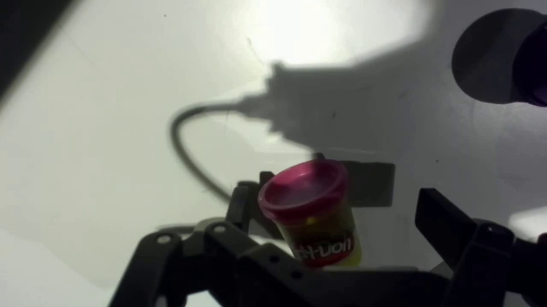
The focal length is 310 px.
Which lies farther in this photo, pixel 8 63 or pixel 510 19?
pixel 8 63

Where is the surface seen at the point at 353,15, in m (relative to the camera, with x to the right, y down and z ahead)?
(0.042, -0.076, 0.170)

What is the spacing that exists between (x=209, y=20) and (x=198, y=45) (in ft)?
0.051

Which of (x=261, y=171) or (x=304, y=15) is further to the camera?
(x=261, y=171)

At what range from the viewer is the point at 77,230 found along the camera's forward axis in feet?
0.770

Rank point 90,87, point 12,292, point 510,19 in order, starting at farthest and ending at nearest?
point 12,292
point 90,87
point 510,19

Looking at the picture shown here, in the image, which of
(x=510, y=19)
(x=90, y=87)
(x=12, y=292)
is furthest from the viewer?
(x=12, y=292)

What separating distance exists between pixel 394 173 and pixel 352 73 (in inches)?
2.56

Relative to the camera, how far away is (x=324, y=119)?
0.187 meters

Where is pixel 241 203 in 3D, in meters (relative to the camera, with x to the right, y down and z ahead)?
(-0.015, 0.021, 0.137)

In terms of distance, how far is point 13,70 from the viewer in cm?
20.6

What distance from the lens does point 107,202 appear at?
0.224m

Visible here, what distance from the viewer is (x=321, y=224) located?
0.156 m

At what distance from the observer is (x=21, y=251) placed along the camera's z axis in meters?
0.249

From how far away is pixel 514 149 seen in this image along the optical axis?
0.578ft

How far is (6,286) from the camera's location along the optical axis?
26.3 cm

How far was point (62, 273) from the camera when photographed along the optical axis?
24.9 centimetres

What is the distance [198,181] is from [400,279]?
148mm

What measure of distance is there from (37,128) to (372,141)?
0.731ft

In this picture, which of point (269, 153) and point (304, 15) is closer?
point (304, 15)

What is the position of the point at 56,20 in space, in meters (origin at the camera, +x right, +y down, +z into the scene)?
(-0.134, -0.083, 0.193)

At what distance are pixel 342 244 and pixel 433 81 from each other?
10.2 centimetres

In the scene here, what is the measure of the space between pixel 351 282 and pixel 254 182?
0.397 feet
